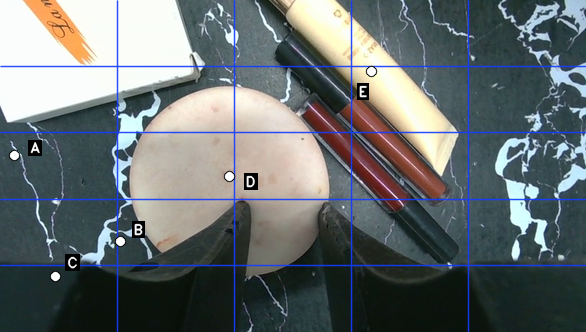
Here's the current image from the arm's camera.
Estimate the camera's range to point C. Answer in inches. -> 1.3 inches
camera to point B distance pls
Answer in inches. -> 5.8 inches
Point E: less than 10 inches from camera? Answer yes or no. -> Yes
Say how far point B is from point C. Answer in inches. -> 5.2 inches
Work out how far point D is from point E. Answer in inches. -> 3.0 inches
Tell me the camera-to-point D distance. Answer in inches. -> 5.5 inches
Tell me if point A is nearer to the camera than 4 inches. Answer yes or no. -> No
